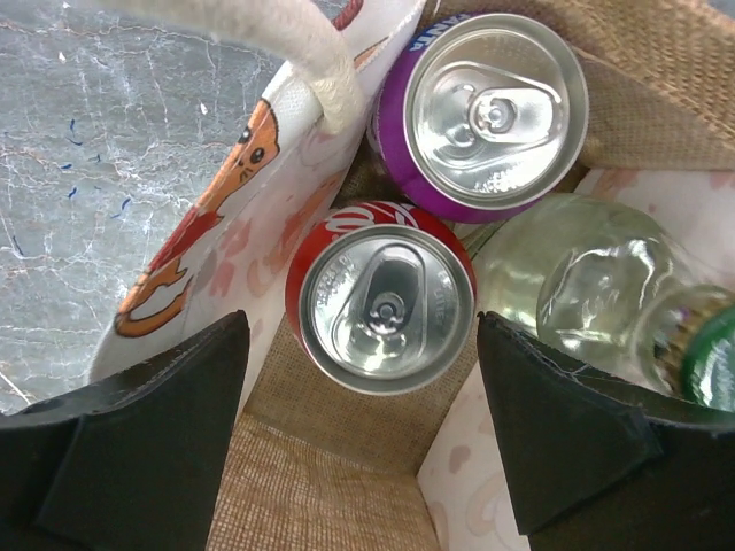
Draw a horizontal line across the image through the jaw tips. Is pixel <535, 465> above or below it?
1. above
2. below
2. below
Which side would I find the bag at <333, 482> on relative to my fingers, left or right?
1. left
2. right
1. left
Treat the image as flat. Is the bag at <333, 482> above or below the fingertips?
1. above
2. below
2. below
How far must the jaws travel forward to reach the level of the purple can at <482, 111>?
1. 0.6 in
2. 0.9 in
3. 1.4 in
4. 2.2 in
3. 1.4 in
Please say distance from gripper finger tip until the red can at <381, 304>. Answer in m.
0.017 m
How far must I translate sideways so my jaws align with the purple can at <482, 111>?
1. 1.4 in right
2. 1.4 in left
1. 1.4 in right
